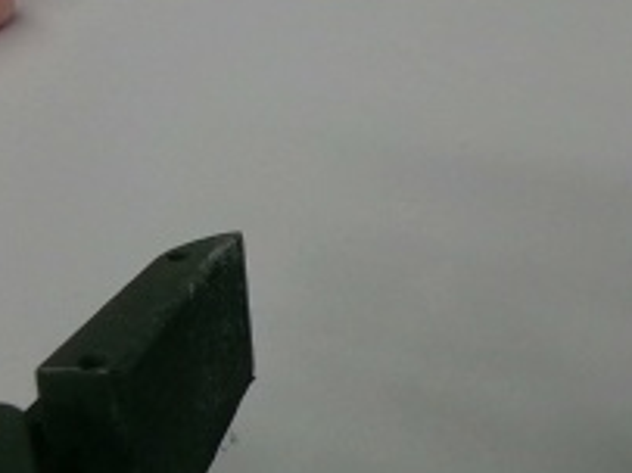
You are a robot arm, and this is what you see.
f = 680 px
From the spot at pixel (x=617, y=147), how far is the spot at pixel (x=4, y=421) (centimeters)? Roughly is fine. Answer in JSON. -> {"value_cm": 14}
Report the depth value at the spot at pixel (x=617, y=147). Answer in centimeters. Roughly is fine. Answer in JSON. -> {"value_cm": 16}
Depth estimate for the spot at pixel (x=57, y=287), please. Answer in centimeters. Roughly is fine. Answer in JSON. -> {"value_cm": 16}
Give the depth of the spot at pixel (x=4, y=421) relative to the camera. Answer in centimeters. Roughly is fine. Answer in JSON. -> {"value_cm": 7}
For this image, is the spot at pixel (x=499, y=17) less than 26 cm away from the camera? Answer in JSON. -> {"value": true}
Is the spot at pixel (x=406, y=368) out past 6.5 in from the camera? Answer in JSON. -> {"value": false}
